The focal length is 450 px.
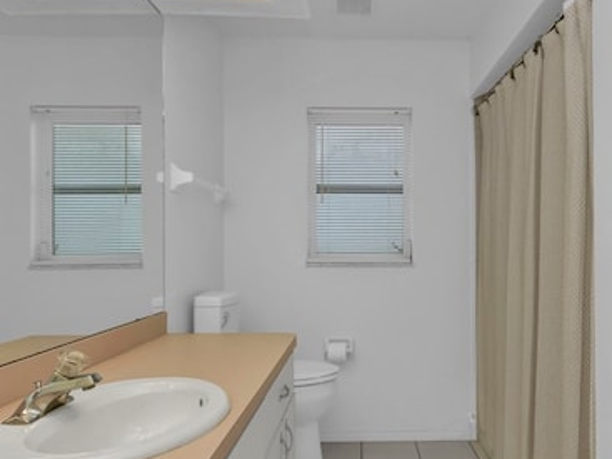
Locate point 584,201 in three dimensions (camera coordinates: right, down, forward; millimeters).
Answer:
(916, -93, 1345)

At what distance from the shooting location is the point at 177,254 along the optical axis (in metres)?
2.20

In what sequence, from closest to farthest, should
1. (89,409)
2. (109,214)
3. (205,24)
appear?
(89,409) → (109,214) → (205,24)

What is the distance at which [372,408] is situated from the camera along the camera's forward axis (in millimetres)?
2707

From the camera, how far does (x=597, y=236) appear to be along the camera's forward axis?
3.81ft

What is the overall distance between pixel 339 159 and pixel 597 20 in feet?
5.95

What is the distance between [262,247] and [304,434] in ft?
3.63

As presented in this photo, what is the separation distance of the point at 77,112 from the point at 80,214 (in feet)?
0.97

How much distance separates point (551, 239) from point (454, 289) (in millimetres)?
1170

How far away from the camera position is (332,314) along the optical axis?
2.75m

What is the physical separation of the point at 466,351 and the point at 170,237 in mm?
1819

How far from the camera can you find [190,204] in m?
2.37

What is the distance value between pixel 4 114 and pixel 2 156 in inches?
4.0

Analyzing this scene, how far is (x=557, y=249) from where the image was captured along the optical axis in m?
1.53

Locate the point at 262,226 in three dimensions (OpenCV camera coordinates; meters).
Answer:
(-0.24, -0.02, 2.82)

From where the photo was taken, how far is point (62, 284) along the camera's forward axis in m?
1.38

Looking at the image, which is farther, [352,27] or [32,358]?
[352,27]

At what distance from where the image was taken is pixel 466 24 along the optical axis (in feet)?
8.14

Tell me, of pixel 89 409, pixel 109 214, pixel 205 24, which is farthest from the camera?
pixel 205 24

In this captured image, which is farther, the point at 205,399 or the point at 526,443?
the point at 526,443

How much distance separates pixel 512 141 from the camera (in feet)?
6.48

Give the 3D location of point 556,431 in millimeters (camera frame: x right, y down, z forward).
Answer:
(935, 755, 1519)
